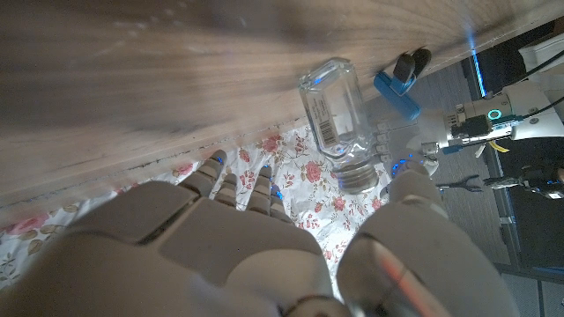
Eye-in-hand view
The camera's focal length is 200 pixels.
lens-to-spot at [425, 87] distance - 157.7 cm
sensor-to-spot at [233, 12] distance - 6.4 cm
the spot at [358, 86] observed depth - 15.8 cm
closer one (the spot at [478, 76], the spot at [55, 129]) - the spot at [55, 129]
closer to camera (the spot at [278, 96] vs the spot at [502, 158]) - the spot at [278, 96]
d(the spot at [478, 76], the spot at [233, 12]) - 190.9 cm
